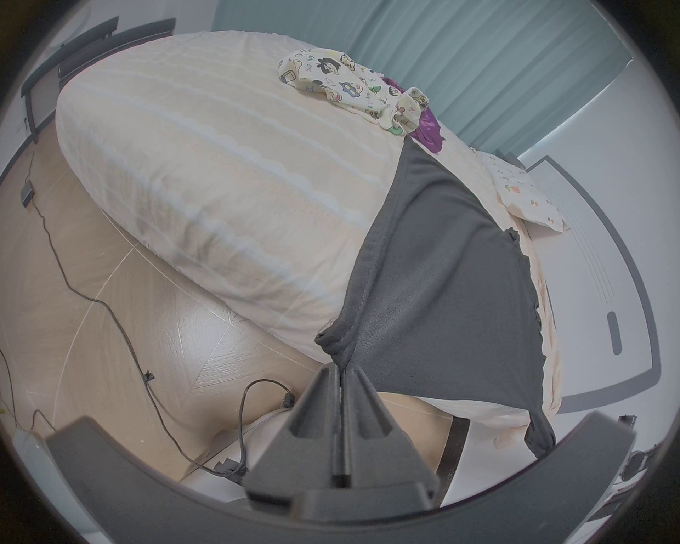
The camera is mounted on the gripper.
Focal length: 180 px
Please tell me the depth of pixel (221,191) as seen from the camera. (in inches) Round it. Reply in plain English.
Close to 5 in.
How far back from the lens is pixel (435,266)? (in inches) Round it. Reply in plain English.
8 in.
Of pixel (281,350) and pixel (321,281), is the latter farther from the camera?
No
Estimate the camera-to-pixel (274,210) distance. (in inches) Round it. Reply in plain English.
Somewhere near 5 in.
